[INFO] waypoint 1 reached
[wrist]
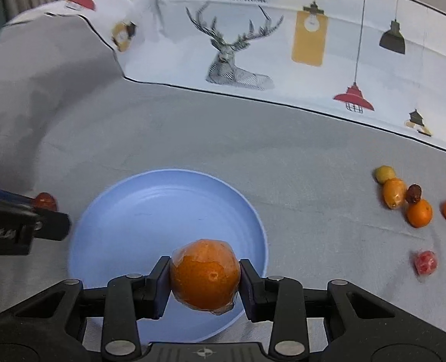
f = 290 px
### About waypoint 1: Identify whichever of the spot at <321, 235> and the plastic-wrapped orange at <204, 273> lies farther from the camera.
spot at <321, 235>

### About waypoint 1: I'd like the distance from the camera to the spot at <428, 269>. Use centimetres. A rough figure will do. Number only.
26

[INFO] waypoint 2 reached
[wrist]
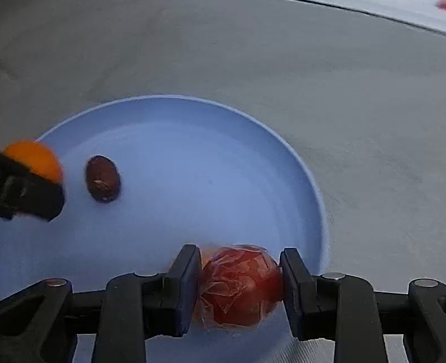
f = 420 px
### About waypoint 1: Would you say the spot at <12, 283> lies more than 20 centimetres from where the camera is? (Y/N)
Y

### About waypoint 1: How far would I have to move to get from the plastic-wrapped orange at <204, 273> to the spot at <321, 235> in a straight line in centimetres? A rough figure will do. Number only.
23

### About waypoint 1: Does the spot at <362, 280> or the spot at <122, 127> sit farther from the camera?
spot at <122, 127>

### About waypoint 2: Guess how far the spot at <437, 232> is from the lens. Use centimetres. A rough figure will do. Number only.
24

